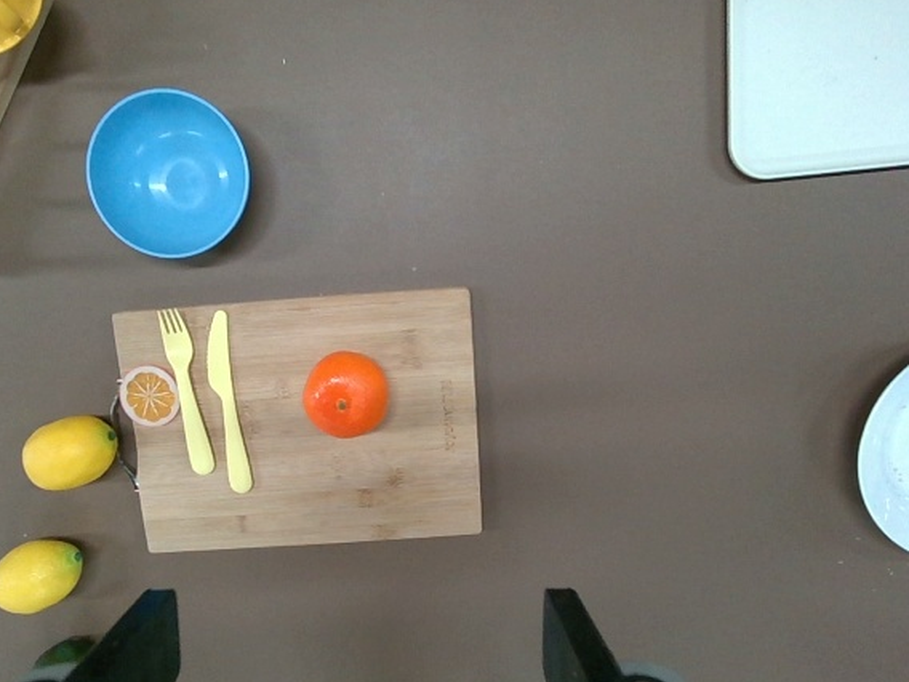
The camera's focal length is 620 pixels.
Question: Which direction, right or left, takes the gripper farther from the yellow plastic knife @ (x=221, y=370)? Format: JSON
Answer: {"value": "right"}

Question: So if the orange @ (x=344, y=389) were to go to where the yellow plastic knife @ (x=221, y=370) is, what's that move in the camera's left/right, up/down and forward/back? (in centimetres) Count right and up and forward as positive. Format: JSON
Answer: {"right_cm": -11.8, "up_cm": 1.6, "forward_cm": 5.1}

